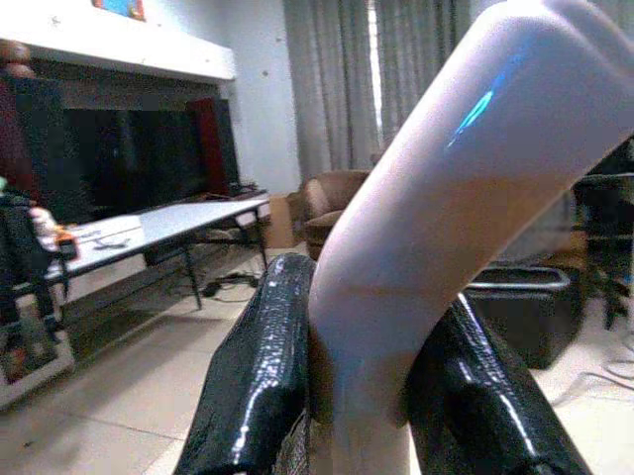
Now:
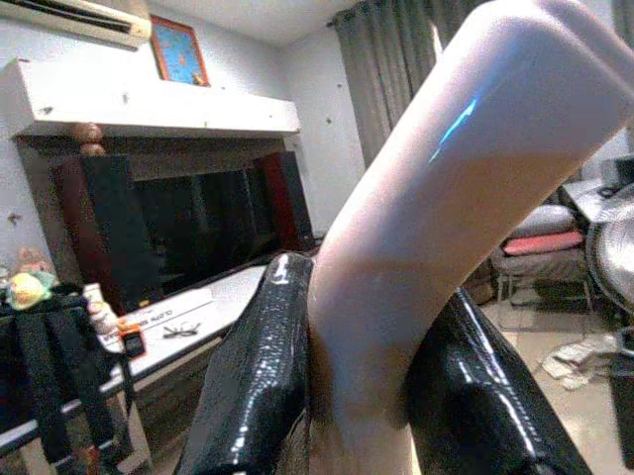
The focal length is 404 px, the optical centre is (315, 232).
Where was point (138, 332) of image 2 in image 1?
[72, 241]
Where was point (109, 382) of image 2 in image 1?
[50, 273]
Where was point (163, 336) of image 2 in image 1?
[94, 248]
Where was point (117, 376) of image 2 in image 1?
[56, 271]
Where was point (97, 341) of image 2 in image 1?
[37, 241]
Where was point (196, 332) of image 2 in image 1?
[125, 245]
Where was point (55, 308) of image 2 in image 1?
[8, 205]
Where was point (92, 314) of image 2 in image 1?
[33, 217]
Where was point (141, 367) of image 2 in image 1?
[76, 265]
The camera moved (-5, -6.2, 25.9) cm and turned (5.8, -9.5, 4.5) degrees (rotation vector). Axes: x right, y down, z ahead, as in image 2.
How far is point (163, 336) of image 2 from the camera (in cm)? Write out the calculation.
Match in image 1: (94, 248)
Lens distortion: small
With the camera's turn undone = (94, 248) rotated by (-5.8, 9.5, -4.5) degrees = (176, 300)
Parallax in y = 300 - 336 = -36 px
Pixels from centre = 300 - 232 = 68 px
Depth = (focal length * move down - pixels from centre * move ahead) / parallax = (404 * (-6.2) - 68 * 25.9) / (-36) = (-2504.8 - 1761.2) / (-36) = -4266 / (-36) = 118.5 cm
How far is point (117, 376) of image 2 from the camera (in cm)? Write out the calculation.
Match in image 1: (56, 271)
Lens distortion: small
With the camera's turn undone = (56, 271) rotated by (-5.8, 9.5, -4.5) degrees = (144, 324)
Parallax in y = 324 - 376 = -52 px
Pixels from centre = 324 - 232 = 92 px
Depth = (focal length * move down - pixels from centre * move ahead) / parallax = (404 * (-6.2) - 92 * 25.9) / (-52) = (-2504.8 - 2382.8) / (-52) = -4887.6 / (-52) = 94.0 cm
